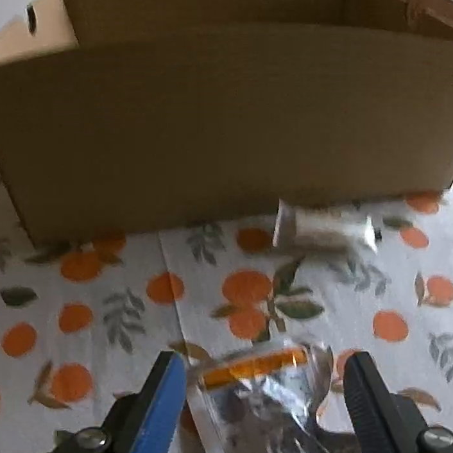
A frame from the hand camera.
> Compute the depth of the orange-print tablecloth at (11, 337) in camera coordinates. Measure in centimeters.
17.6
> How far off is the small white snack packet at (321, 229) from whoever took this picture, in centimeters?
22.9
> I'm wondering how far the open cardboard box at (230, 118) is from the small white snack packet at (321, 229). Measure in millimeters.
84
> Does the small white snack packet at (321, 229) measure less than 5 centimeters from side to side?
Yes
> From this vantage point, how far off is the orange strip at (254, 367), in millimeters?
171
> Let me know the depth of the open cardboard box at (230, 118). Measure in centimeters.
18.6
